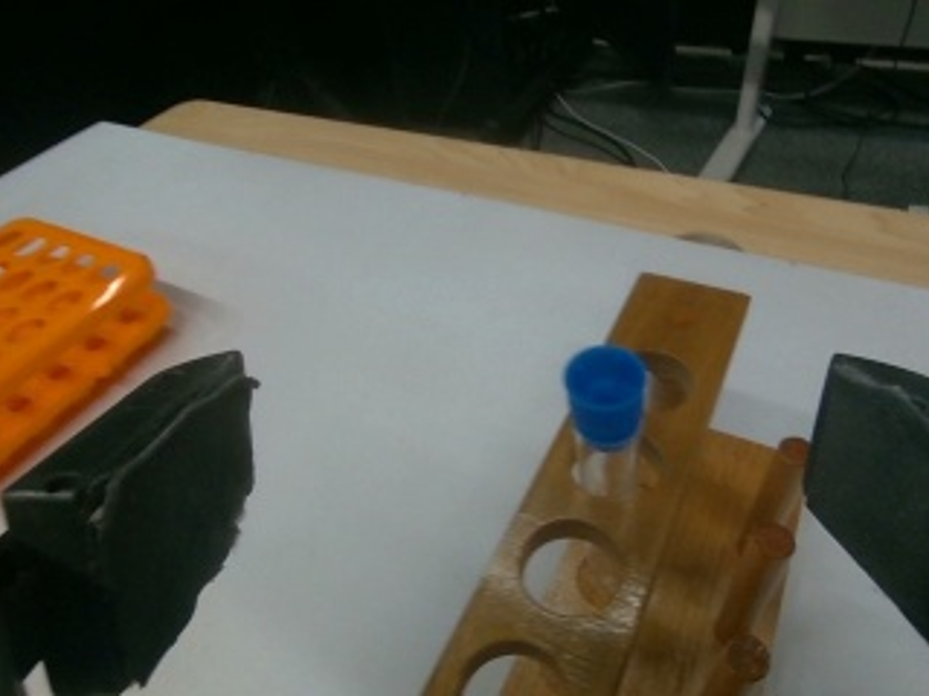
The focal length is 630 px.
* **grip width for the blue cap at x=602, y=375:** 1.4 cm
* **the blue cap at x=602, y=375 maximum length:** 2.1 cm
